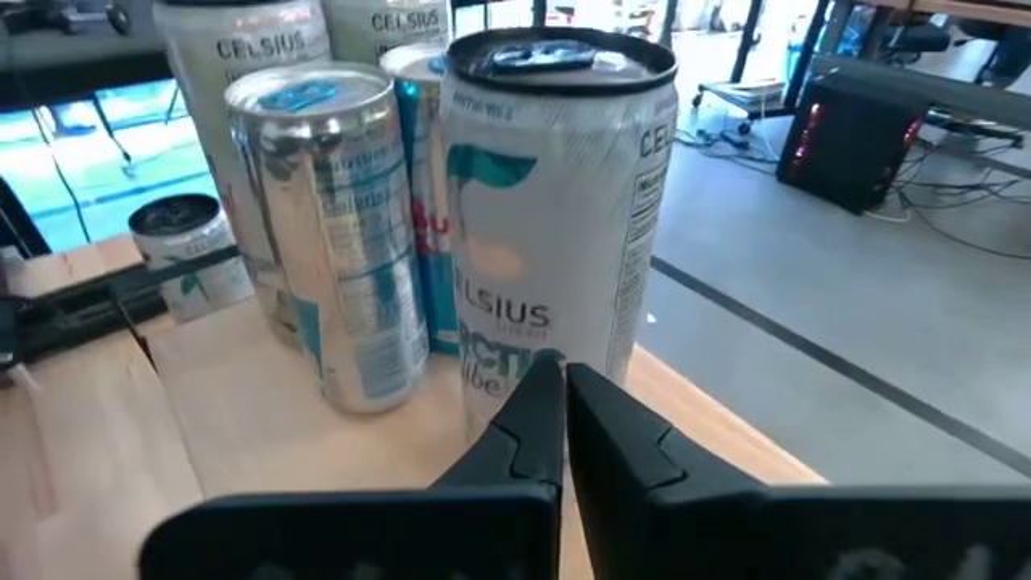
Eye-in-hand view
- the silver can at <316, 129> max extent: 5.3 in
- gripper opening for the silver can at <316, 129>: 1.8 in
- the pale can at <231, 37> observed depth: 6.7 in
- distance from camera to the silver can at <316, 129>: 6.0 in
- the white can at <559, 94> range from camera: 4.0 in
